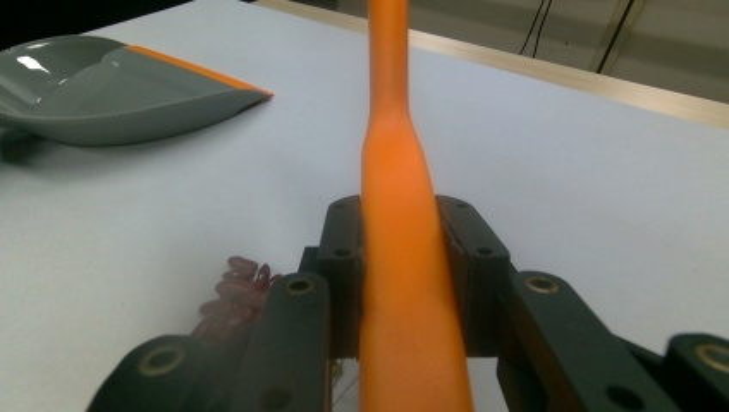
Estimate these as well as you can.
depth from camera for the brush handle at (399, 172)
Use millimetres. 93 mm
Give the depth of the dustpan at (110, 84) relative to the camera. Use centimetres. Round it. 30 cm
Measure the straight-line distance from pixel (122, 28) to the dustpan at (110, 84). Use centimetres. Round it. 15 cm
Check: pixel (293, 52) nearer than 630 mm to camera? yep
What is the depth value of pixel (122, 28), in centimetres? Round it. 40 cm
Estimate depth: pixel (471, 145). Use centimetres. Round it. 25 cm
